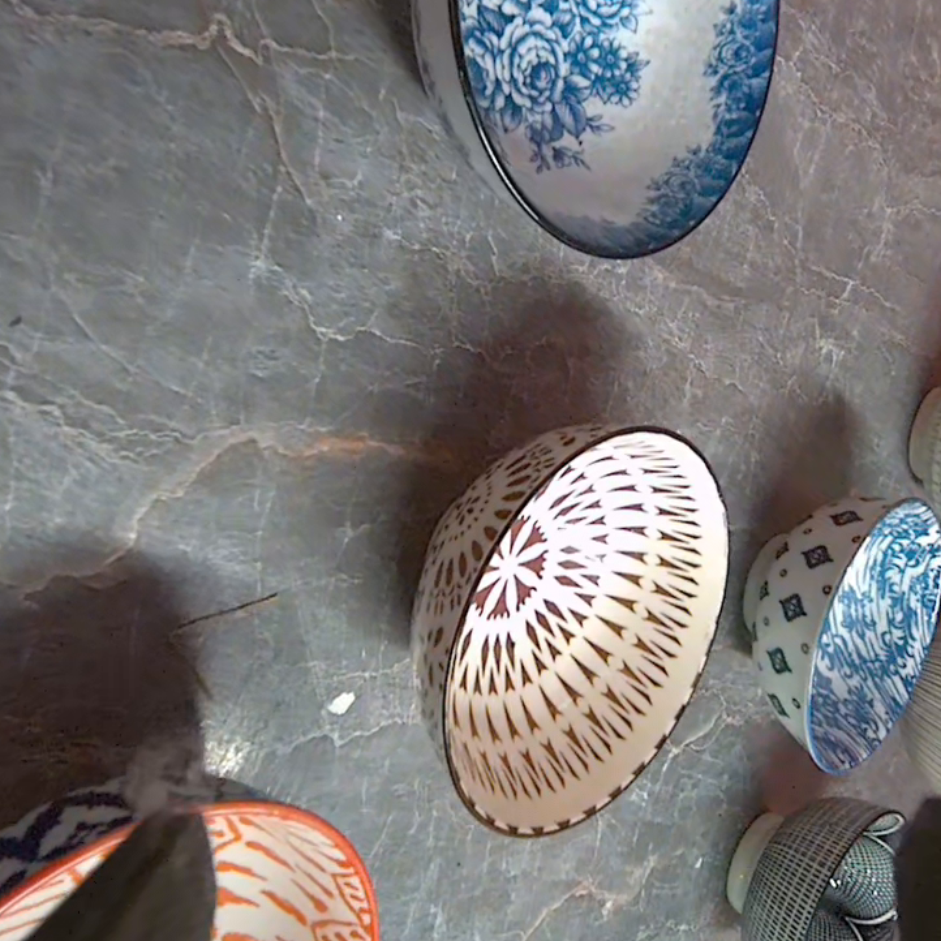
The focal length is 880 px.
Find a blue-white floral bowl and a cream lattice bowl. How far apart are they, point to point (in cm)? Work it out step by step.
Blue-white floral bowl: pixel (815, 602), depth ≈ 35.3 cm
Cream lattice bowl: pixel (572, 575), depth ≈ 29.9 cm
Difference in the image plane ≈ 10.1 cm
Depth difference = 35.3 - 29.9 = 5.4 cm
Distance = √(difference in the image plane² + depth difference²) = √(10.1² + 5.4²) = 11.5 cm
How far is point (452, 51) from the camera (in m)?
0.185
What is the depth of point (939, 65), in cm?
44.8
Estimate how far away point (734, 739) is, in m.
0.433
